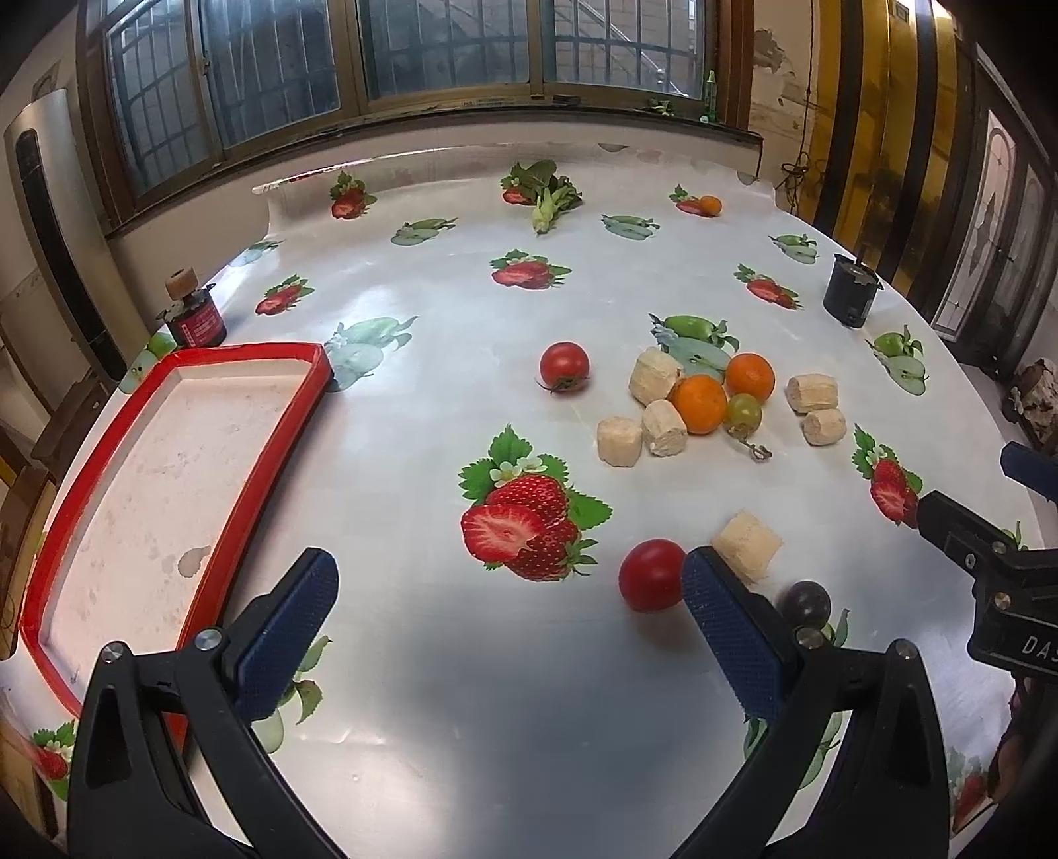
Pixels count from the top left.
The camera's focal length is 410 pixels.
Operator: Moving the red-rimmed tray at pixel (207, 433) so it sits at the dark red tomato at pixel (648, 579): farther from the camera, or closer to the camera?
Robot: closer
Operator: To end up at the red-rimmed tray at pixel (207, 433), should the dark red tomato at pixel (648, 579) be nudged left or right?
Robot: left
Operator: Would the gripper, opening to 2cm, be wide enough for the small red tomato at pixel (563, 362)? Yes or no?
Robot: no
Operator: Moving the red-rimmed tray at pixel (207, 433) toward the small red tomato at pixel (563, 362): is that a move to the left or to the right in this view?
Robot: right
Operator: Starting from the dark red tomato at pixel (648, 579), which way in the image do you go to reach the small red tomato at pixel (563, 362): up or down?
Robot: up
